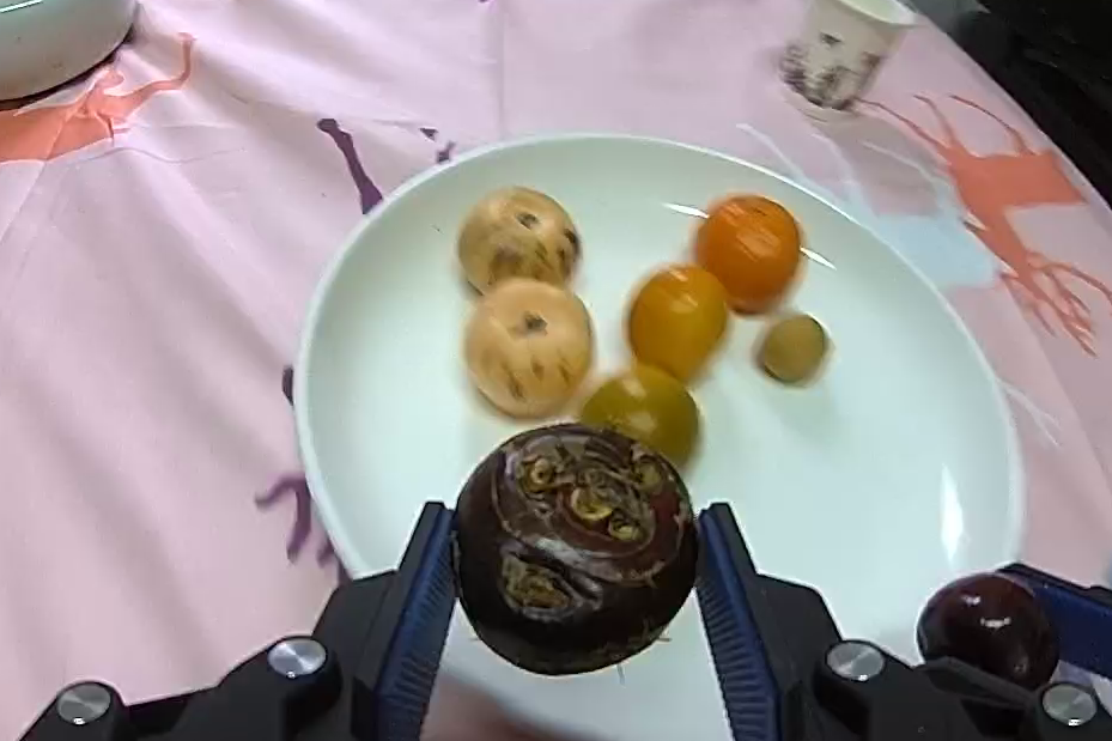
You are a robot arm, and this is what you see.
<question>To focus on the dark fruit at (576, 542) instead of the white jar, should a photographer set the lens farther or nearer?
1. farther
2. nearer</question>
<answer>2</answer>
<question>Which direction, left or right as seen by the camera, moves the dark fruit at (576, 542) horizontally farther from the white jar?
1. left
2. right</question>
<answer>2</answer>
<question>An arrow in the image starts at the white jar and ends at the paper cup. Ignoring vertical movement, which way does it point, left or right?
1. left
2. right</question>
<answer>2</answer>
<question>With columns numbered from the left edge, is the column shift that would bring the paper cup to the centre positive or negative?
1. positive
2. negative</question>
<answer>2</answer>
<question>If a cord tied at the lens exactly reached the dark fruit at (576, 542), would it be too short for the paper cup?
1. yes
2. no</question>
<answer>1</answer>
<question>If the round white ceramic plate at (869, 483) is the target, which direction of camera turn would worsen the aim, left or right?
1. left
2. right</question>
<answer>1</answer>
